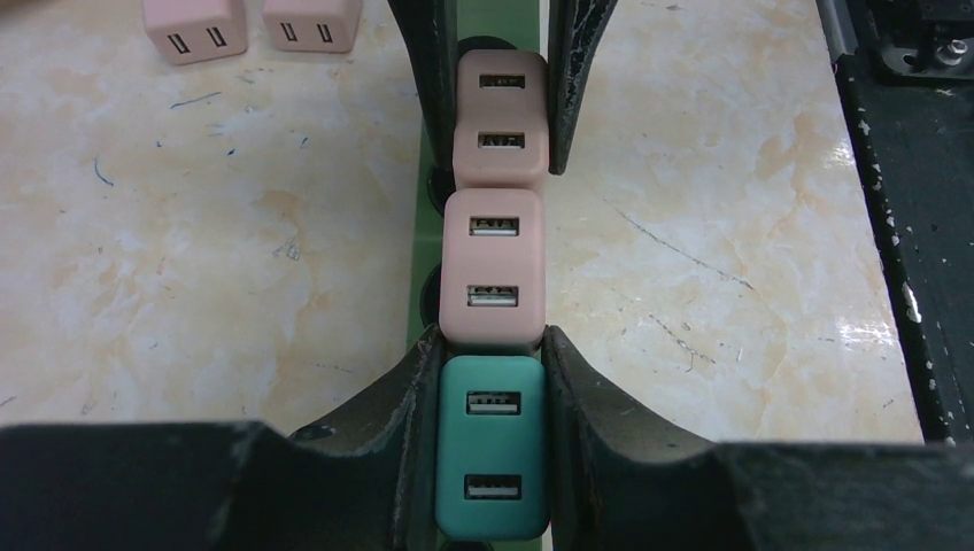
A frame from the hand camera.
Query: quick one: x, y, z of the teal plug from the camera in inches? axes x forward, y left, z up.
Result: (4.3, 0.0, -1.5)
